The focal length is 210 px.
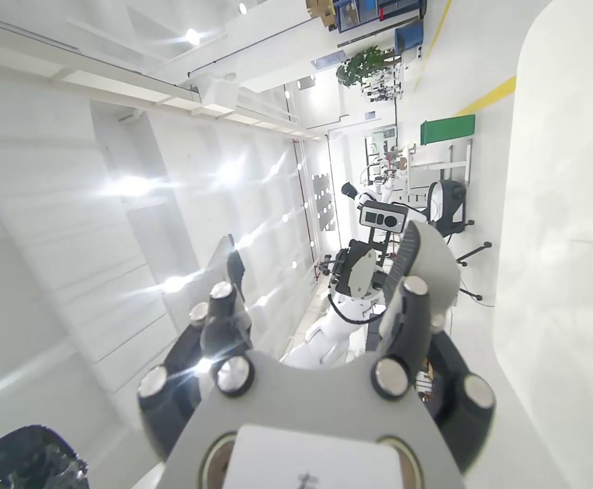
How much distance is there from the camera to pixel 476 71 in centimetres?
201.9

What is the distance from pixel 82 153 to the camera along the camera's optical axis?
3.48 meters

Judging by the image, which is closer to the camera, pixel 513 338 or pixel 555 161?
pixel 555 161

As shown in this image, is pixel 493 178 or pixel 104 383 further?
pixel 104 383

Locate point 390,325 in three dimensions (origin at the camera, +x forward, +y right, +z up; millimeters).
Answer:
(71, 26, -34)

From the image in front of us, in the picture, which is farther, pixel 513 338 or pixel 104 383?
pixel 104 383

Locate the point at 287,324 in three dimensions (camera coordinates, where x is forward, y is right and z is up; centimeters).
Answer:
(642.2, -82.4, -299.7)

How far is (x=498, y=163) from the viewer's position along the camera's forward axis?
172.7cm

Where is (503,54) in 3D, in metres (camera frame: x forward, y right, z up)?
(1.572, 1.441, 1.330)

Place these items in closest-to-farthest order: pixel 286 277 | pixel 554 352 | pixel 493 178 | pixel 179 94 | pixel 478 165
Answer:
pixel 554 352 < pixel 493 178 < pixel 478 165 < pixel 179 94 < pixel 286 277

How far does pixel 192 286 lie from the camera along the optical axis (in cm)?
415.3

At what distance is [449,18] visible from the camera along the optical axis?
262.7 centimetres

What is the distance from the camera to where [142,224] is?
13.224ft

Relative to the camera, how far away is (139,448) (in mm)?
3506

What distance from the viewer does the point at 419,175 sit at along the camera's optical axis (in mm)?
2976

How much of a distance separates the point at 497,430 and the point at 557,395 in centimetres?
263.8

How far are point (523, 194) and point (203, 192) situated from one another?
5.34m

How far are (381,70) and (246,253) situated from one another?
5.51 meters

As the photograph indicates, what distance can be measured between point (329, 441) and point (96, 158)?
5395 mm

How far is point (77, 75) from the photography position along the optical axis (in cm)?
314.0

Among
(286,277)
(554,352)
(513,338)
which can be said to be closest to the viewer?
(554,352)

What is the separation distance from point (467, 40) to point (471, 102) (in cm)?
67.9

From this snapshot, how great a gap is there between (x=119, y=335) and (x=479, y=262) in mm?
5554
